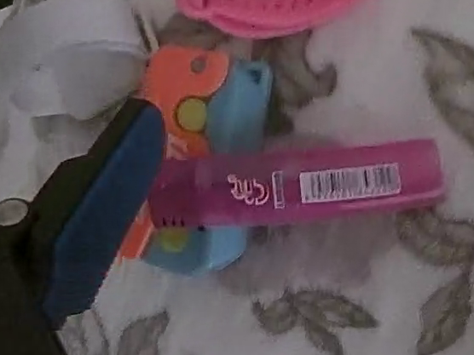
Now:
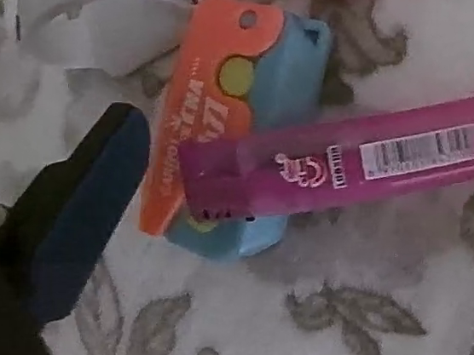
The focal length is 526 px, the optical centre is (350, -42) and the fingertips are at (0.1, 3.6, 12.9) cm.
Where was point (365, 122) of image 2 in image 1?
[304, 148]
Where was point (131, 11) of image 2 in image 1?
[95, 62]
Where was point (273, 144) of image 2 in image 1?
[226, 168]
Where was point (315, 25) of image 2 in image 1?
[257, 66]
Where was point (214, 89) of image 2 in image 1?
[173, 126]
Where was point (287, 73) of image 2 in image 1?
[236, 110]
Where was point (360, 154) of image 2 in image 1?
[299, 181]
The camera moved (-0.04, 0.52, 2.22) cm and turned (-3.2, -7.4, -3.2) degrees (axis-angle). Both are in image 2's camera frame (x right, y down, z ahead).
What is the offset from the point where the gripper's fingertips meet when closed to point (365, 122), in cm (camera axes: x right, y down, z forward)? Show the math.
Match in image 1: (304, 148)
Lens distortion: too large to triangulate
Depth ≈ 11.6 cm
Right of the camera ≈ 0.4 cm
Down from the camera ≈ 3.8 cm
From the fingertips = (right, down, depth) - fingertips = (0.4, 3.8, 11.6) - (0.1, 3.6, 12.9) = (0.3, 0.2, -1.3) cm
Between the fingers? yes
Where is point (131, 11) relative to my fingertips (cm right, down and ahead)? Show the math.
Match in image 1: (95, 62)
Lens distortion: too large to triangulate
Depth ≈ 14.7 cm
Right of the camera ≈ -6.5 cm
Down from the camera ≈ 1.6 cm
From the fingertips = (right, down, depth) - fingertips = (-6.5, 1.6, 14.7) - (0.1, 3.6, 12.9) = (-6.6, -2.0, 1.8) cm
Between the fingers? no
